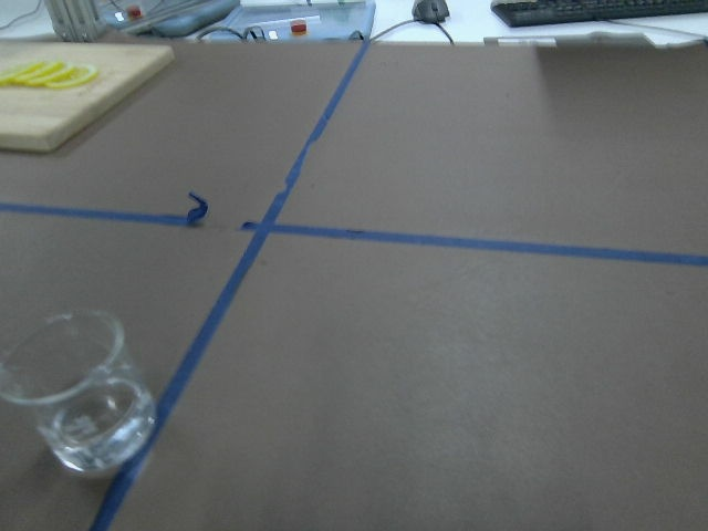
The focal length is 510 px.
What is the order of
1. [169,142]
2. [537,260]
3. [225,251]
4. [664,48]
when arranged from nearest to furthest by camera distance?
[537,260], [225,251], [169,142], [664,48]

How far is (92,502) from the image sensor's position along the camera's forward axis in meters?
0.23

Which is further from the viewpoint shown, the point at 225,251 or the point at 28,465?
the point at 225,251

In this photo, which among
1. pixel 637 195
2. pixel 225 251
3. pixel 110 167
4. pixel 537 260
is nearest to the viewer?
pixel 537 260

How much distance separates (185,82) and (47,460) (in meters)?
0.46

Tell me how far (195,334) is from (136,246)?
4.10 inches

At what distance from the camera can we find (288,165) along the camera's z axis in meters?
0.43

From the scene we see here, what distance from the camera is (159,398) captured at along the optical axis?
264 mm

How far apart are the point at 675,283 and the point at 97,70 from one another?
601mm

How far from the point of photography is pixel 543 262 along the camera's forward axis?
328 millimetres

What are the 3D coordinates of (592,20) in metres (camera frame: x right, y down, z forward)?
(0.462, -0.475, 0.995)

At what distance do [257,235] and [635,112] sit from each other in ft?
1.22

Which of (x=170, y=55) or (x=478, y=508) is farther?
(x=170, y=55)

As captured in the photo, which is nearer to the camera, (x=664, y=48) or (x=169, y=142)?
(x=169, y=142)

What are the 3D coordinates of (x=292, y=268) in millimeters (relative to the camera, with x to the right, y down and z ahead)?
(-41, 3, 336)

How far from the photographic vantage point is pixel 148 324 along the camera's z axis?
30.4cm

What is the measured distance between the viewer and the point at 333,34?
915 millimetres

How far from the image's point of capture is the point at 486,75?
1.828 ft

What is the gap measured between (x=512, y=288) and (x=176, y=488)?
0.698 feet

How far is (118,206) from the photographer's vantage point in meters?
0.40

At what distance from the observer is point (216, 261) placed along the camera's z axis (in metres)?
0.34

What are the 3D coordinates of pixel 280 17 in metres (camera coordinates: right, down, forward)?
(-0.150, -0.495, 1.025)

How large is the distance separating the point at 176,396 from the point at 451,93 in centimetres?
40.7
